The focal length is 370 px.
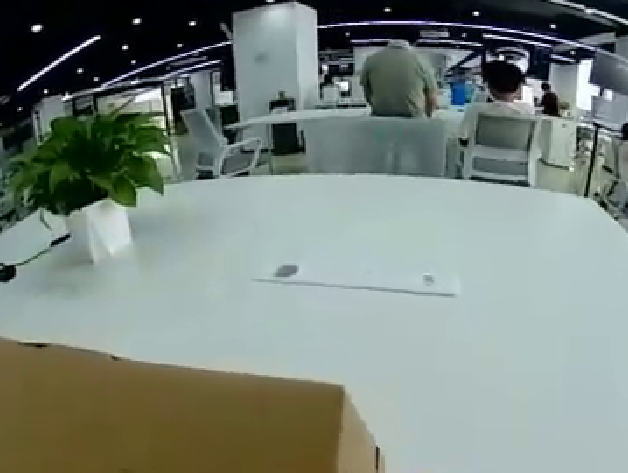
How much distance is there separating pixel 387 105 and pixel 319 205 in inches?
75.03

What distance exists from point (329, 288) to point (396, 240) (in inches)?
7.27

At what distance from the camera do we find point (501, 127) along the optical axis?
1975 millimetres

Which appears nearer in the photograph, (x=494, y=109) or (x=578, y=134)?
(x=494, y=109)

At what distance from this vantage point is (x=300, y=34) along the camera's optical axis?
484.2cm

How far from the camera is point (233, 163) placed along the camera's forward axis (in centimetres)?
279.9

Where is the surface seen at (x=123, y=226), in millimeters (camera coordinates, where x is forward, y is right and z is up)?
(750, -425, 41)

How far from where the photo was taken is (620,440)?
212 millimetres

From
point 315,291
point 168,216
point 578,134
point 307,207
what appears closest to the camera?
point 315,291

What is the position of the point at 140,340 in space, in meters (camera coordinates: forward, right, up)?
(0.438, -0.233, -0.125)

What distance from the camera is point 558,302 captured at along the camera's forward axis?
16.71 inches

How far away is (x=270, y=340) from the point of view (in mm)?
413

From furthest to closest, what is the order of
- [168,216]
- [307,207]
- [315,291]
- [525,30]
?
[525,30] > [168,216] > [307,207] > [315,291]

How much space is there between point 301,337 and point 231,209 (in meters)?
0.55

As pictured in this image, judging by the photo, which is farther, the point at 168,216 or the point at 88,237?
the point at 168,216

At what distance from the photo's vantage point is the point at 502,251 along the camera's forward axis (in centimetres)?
57.2

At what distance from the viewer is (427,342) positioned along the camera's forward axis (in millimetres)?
382

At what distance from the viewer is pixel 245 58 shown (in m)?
5.03

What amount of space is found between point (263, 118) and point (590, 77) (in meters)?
3.04

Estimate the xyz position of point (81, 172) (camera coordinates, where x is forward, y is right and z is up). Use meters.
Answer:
(0.607, -0.447, 0.147)

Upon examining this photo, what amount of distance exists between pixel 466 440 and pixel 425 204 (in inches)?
24.07

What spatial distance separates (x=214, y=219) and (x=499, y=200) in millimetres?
675

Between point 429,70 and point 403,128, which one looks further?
point 429,70
